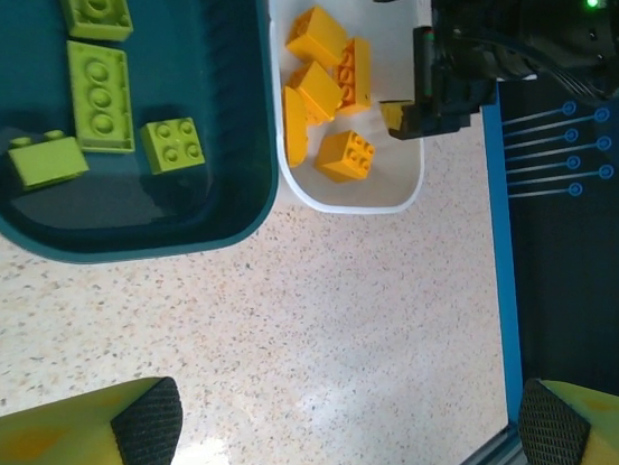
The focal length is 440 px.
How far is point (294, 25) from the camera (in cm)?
37.6
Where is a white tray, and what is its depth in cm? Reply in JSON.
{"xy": [392, 186], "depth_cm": 40.7}
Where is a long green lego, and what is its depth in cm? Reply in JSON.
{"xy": [99, 68], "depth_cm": 26.8}
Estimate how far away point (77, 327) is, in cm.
26.8
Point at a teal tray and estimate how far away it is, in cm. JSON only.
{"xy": [198, 45], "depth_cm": 32.1}
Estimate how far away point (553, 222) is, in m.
0.619
